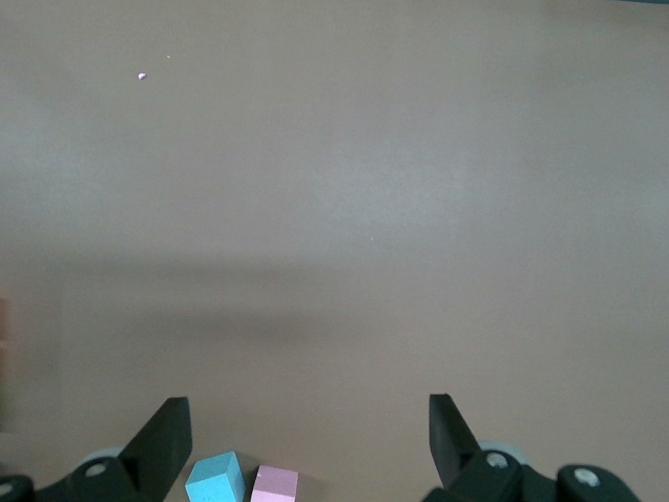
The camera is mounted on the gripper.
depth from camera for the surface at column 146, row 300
58.6 centimeters.
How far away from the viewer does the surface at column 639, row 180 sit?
58.7 centimeters.
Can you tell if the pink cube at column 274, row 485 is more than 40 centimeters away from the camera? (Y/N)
Y.
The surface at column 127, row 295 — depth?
58.6 centimeters.
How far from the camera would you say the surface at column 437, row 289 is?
59.3 centimeters.
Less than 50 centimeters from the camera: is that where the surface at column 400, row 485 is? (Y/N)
N.
